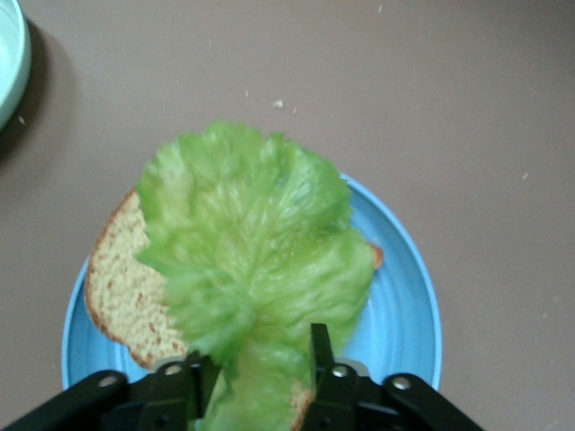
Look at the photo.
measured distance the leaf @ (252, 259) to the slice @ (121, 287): 68 millimeters
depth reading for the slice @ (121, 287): 169 millimeters
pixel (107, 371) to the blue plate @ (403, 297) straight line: 144 millimeters
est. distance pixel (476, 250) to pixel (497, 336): 50 millimeters
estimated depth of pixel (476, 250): 213 millimeters
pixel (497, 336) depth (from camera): 199 millimeters
